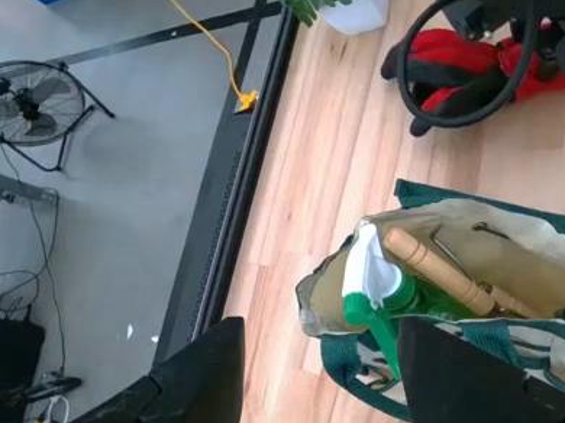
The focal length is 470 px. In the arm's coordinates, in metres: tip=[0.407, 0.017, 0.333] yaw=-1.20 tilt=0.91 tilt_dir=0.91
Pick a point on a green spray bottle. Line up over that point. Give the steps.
Green spray bottle: at (373, 291)
Going straight down, the gripper lands at: (534, 421)
Offset right in the picture ≈ -0.052 m
Offset up in the picture ≈ 0.067 m
Picture right, in the arm's axes = (cos(yaw), sin(yaw)) = (cos(-1.20), sin(-1.20)) = (0.362, -0.932)
Picture up, in the arm's axes = (-sin(yaw), cos(yaw)) = (0.932, 0.362)
Move = offset right · picture right + offset up · picture up = -0.052 · (0.362, -0.932) + 0.067 · (0.932, 0.362) = (0.044, 0.073) m
Target = tip + move = (0.407, 0.017) + (0.044, 0.073) = (0.451, 0.090) m
Distance to move = √(0.044² + 0.073²) = 0.085 m
Lined up before moving (within 0.02 m)? 0.085 ≥ 0.02, so no
